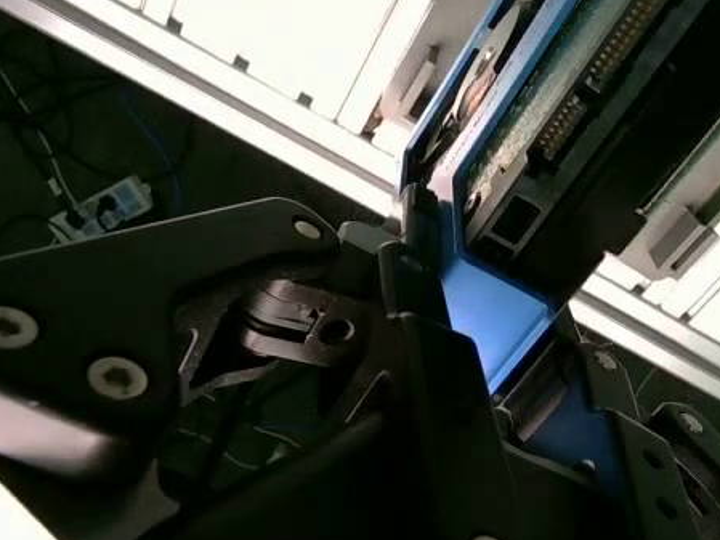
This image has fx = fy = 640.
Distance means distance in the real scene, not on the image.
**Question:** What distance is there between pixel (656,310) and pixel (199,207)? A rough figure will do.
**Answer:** Roughly 108 centimetres in a straight line.

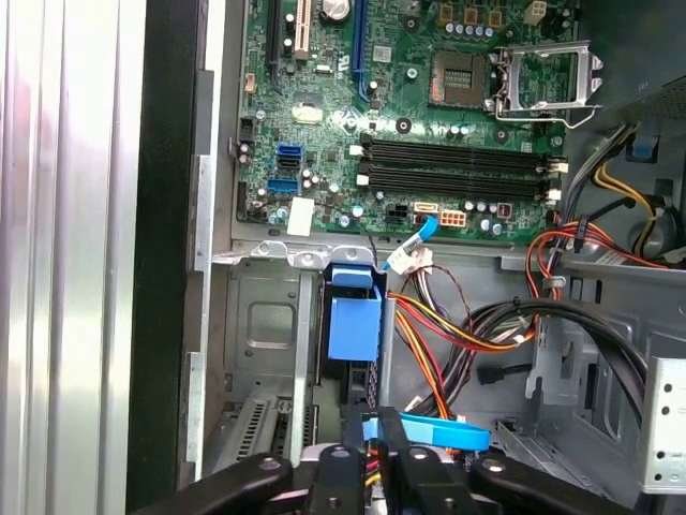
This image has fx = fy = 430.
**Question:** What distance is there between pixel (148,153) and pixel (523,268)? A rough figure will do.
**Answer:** Roughly 28 centimetres in a straight line.

